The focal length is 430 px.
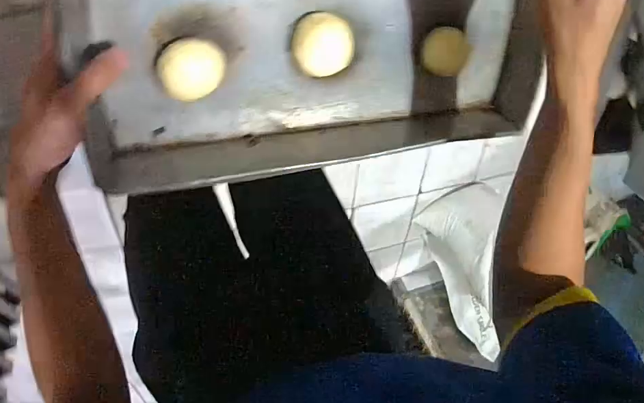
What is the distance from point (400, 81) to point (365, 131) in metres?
0.06

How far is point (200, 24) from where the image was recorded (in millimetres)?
307

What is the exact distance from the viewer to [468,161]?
1.68m

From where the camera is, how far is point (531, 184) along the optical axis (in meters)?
0.34

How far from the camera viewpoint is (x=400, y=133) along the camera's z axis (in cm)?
45.2

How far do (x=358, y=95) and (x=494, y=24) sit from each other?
17.2 centimetres

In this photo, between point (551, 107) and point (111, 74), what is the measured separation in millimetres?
322

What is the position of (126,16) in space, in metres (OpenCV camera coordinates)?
(-0.150, -0.139, 0.280)

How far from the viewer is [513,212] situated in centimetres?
36.9

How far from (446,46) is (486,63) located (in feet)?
0.21

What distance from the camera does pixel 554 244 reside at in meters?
0.34

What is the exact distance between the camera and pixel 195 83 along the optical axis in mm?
321

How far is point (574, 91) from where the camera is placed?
0.26 meters

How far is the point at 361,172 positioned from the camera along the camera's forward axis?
4.953 ft

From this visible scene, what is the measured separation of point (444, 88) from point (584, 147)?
0.19 metres

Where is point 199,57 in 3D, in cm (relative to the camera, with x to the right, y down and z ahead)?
(-9.6, -11.2, 31.1)

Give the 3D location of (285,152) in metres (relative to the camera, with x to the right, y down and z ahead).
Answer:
(-0.032, -0.044, 0.382)
